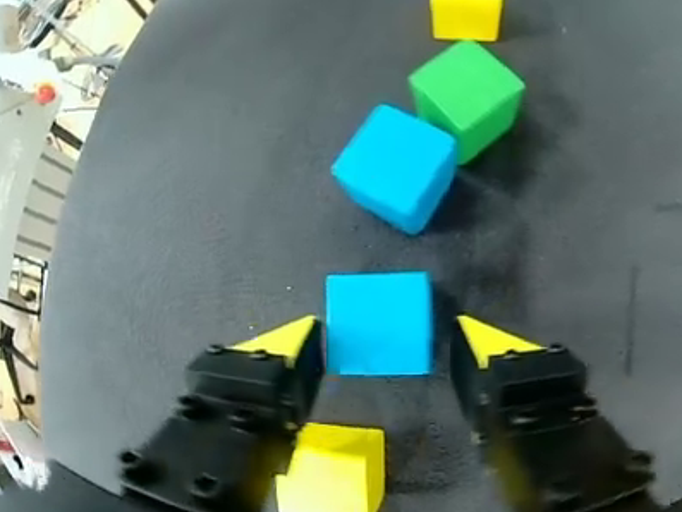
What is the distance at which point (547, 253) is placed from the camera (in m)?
0.12

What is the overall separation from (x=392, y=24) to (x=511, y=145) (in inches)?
3.46

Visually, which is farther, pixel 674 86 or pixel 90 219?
pixel 90 219

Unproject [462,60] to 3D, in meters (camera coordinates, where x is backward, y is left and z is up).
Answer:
(-0.108, -0.042, 0.068)

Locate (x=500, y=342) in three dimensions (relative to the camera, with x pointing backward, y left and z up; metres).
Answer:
(-0.085, -0.040, -0.024)

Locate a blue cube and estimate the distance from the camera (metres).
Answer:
(380, 318), 0.103 metres

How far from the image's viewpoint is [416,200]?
105 millimetres

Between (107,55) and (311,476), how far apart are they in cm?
229.1

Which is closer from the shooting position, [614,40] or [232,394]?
[232,394]

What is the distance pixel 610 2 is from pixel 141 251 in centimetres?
29.0

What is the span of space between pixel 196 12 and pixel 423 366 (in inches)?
10.15

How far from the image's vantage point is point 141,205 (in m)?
0.18

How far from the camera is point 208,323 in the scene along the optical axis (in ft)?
0.50

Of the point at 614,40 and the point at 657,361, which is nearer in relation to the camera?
the point at 657,361

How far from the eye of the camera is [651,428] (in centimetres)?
9.3

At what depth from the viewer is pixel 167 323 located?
0.523 feet

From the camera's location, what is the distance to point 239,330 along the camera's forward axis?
0.15m

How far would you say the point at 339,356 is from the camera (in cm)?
10.4
